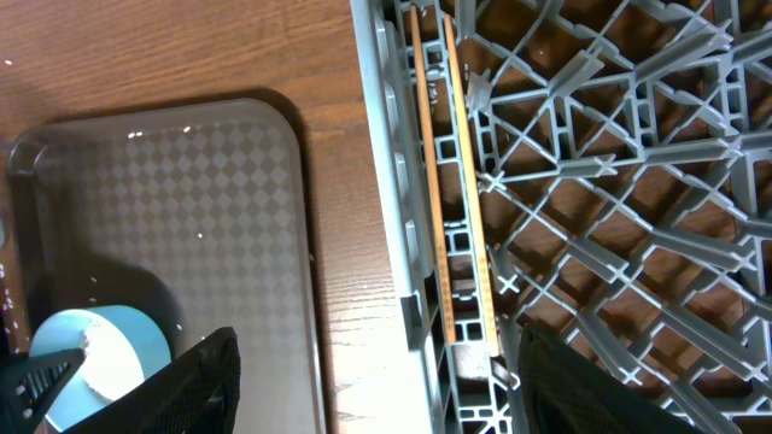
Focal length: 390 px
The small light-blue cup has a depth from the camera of 0.366 m.
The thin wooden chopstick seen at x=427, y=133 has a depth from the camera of 0.272 m.
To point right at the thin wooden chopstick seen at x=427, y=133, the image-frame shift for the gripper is up.
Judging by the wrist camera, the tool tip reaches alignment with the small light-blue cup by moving down.
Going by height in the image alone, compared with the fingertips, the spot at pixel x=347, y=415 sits lower.
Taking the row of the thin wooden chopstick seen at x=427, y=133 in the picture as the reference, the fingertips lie below it.
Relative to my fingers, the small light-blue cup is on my left.
